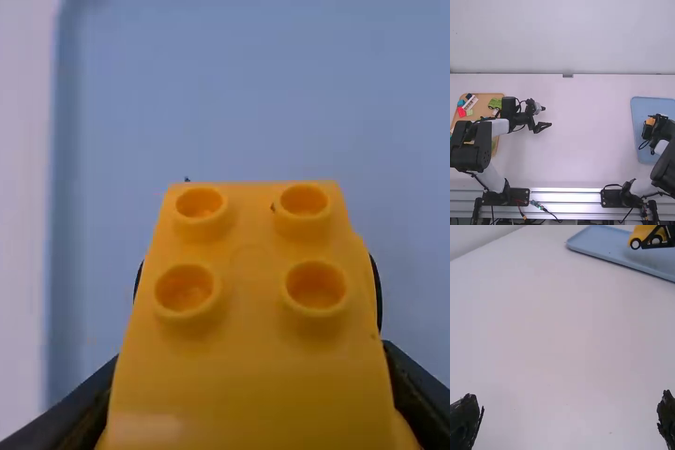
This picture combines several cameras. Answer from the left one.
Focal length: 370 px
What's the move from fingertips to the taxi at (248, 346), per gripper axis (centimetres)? left: 0.2 centimetres, up: 3.1 centimetres, back: 2.6 centimetres
